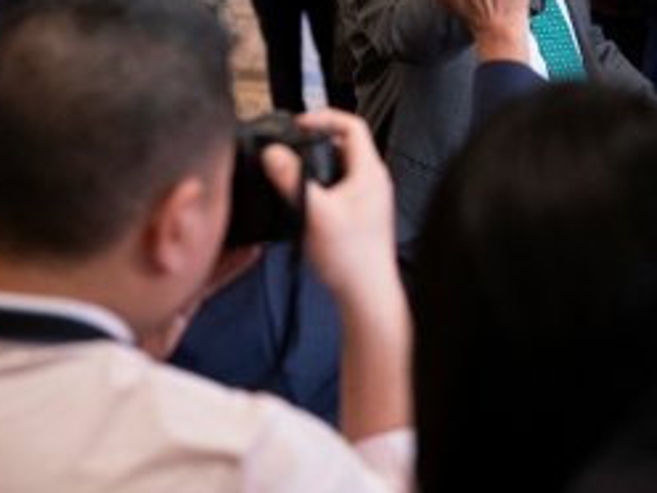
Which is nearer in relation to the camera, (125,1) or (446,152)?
(125,1)

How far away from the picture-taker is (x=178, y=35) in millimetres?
1158

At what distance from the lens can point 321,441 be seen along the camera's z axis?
1.05 metres

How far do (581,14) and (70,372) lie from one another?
1432 mm

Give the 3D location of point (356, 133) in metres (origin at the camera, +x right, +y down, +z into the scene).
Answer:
(0.02, -0.09, 1.22)

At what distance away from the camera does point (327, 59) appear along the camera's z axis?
4991 mm

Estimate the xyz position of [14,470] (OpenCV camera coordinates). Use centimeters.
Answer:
(-20, 14, 103)

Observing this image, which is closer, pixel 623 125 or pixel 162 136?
pixel 623 125

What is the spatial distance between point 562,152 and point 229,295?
0.72 m

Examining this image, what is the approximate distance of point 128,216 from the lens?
3.65 ft

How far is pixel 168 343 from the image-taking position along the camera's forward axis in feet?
4.24

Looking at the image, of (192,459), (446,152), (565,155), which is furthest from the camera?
(446,152)

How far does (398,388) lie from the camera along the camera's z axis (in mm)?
1173

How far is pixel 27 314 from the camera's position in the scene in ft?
3.51

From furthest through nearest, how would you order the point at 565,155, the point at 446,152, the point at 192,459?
the point at 446,152 → the point at 192,459 → the point at 565,155

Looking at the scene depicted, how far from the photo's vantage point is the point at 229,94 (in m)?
1.20

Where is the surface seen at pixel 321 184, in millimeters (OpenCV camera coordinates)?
(-5, -47, 1209)

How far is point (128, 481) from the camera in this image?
102cm

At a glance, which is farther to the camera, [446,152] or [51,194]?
[446,152]

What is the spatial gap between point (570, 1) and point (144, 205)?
1326 mm

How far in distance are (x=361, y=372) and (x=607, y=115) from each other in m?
0.39

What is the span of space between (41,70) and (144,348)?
250mm

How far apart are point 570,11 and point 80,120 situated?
4.35 ft
